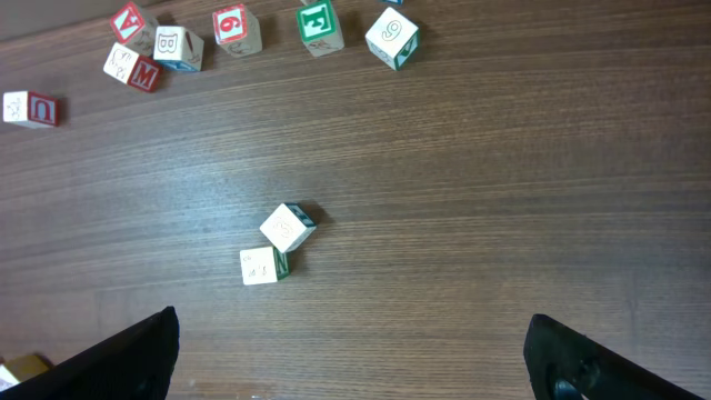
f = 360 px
Prompt: If the photo were a map with north at the top, would the green-and-white cube at column 264, row 265 be north of the lettered cube at column 30, row 109?
Response: no

Prompt: Which side edge of the image does the green-and-white cube at column 264, row 265 manage to be nearer to than the lettered cube at column 30, row 109, left or right?
Response: right

Prompt: From the camera's view, is it untrue that the lettered cube at column 30, row 109 is not to the left of the green-and-white cube at column 264, row 265?
Response: yes

